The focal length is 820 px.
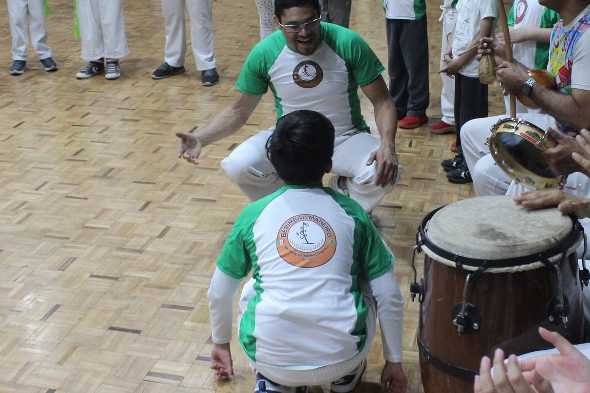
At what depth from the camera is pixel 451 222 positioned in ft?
6.78

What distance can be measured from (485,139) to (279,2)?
989mm

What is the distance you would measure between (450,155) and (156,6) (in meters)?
5.03

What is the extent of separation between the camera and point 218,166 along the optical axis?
4254mm

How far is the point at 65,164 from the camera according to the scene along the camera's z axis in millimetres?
4325

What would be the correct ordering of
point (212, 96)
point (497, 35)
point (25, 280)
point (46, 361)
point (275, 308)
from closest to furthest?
point (275, 308) < point (46, 361) < point (25, 280) < point (497, 35) < point (212, 96)

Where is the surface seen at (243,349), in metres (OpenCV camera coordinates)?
(-0.15, 0.45, 2.48)

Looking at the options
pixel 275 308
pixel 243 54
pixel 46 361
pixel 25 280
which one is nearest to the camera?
pixel 275 308

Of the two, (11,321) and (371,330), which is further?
(11,321)

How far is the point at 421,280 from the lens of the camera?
2.16 m

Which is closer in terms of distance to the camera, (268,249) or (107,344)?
(268,249)

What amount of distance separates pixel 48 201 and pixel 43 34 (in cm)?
250

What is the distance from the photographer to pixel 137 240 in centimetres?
349

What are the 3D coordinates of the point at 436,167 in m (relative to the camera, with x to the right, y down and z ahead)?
(0.73, -0.15, 4.18)

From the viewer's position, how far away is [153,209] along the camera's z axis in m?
3.77

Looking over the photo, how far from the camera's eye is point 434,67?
6218mm

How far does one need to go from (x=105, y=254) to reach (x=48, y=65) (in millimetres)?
3097

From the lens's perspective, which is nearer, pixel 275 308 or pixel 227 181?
pixel 275 308

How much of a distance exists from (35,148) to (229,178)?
1724mm

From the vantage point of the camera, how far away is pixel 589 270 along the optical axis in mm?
2285

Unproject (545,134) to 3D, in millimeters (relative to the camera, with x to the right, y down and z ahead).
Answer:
(741, -183, 2376)

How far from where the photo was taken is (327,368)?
2301 millimetres

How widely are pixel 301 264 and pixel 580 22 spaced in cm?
143
